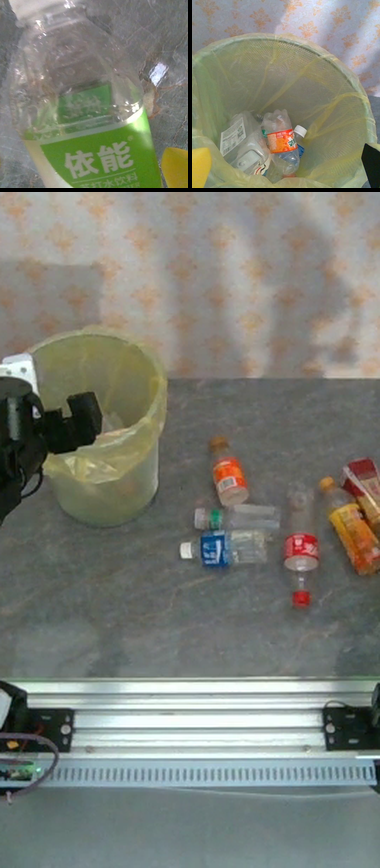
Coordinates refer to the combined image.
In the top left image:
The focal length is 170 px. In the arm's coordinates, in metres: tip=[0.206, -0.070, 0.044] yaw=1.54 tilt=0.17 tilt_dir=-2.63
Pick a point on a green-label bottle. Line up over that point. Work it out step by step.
Green-label bottle: pixel (82, 118)
Going straight down, the gripper lands at: (80, 154)
Error right in the picture ≈ 0.003 m
Error up in the picture ≈ 0.032 m
Picture right, in the arm's axes = (cos(yaw), sin(yaw)) = (cos(1.54), sin(1.54)) = (0.031, 1.000)
Picture up, in the arm's axes = (-sin(yaw), cos(yaw)) = (-1.000, 0.031)
Move = error right × picture right + error up × picture up = 0.003 × (0.031, 1.000) + 0.032 × (-1.000, 0.031) = (-0.032, 0.004) m
New position = tip + move = (0.206, -0.070) + (-0.032, 0.004) = (0.174, -0.066) m
Distance to move = √((-0.032)² + 0.004²) = 0.032 m
Lined up before moving (within 0.02 m)? 0.032 ≥ 0.02, so no
